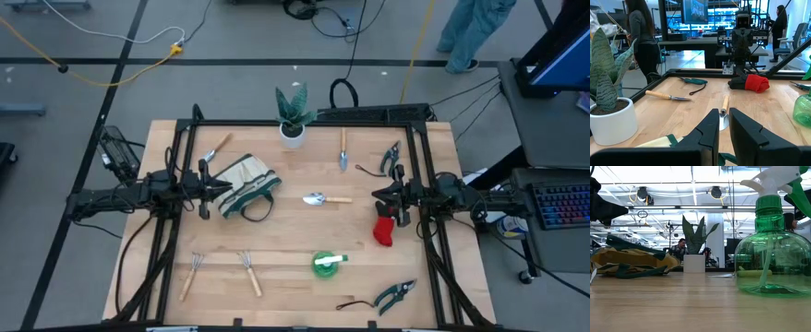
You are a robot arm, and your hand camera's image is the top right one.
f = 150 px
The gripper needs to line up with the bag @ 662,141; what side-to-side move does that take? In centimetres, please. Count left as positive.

+8.2

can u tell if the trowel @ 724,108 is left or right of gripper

right

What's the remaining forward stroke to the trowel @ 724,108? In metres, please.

0.305

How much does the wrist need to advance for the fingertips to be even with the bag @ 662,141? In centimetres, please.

9.8

